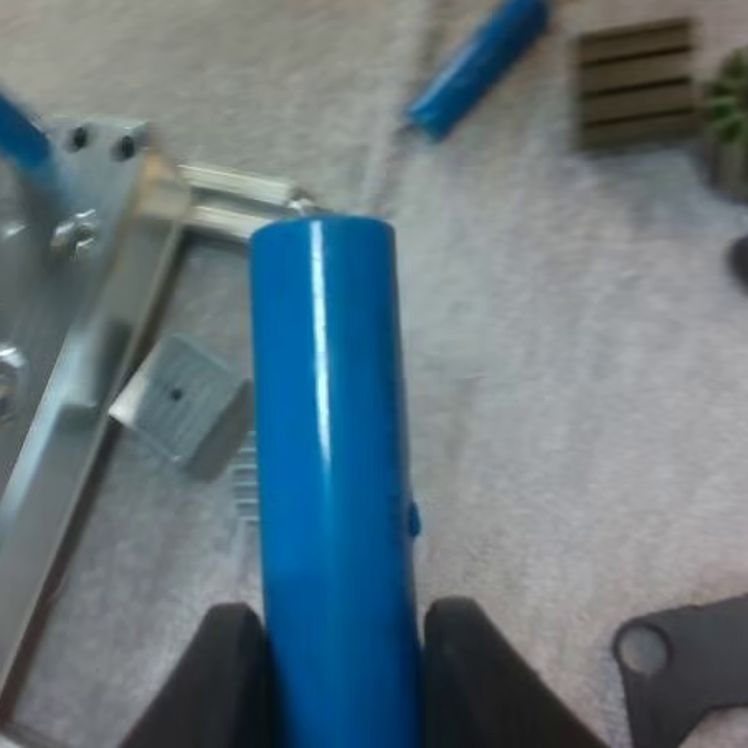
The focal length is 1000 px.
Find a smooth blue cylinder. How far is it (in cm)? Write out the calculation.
Pixel: (337, 516)
Edges: (260, 486), (407, 480)
Apparent size = sqrt((407 - 260)**2 + (486 - 480)**2) = 147 px
Real size ~ 1.5 cm
Depth = focal length * real size / apparent size = 1000 * 1.5 / 147 = 10.2 cm
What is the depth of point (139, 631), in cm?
37.8
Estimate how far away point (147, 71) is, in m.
0.45
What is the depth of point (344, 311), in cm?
10.1
